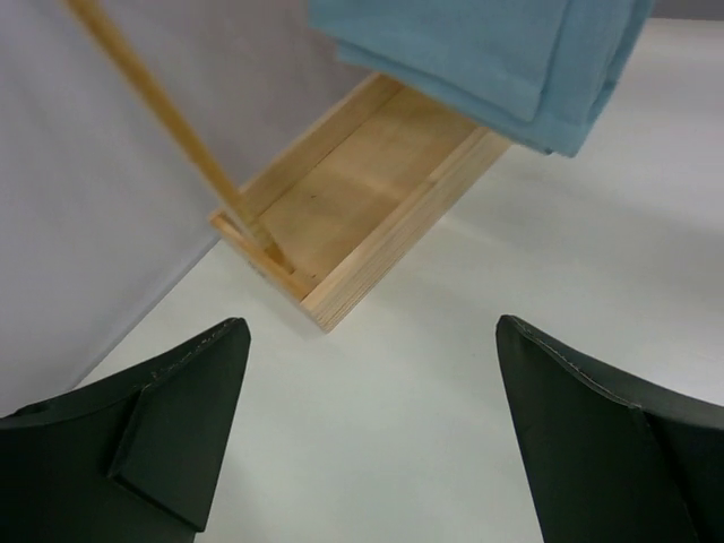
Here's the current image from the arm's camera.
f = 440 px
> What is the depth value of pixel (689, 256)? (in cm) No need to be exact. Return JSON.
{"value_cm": 40}
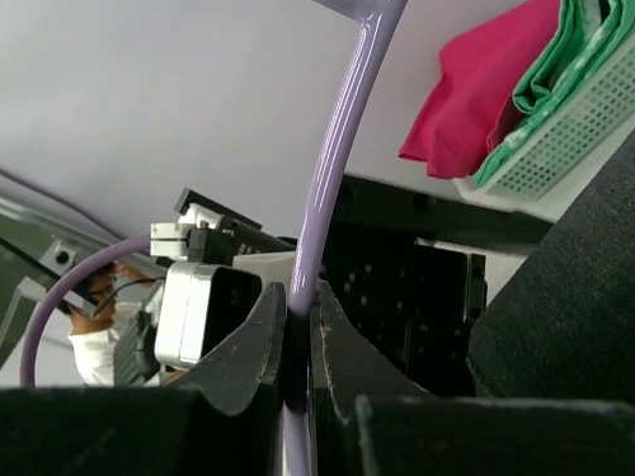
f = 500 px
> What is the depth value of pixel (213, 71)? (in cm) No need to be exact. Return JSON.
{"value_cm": 81}
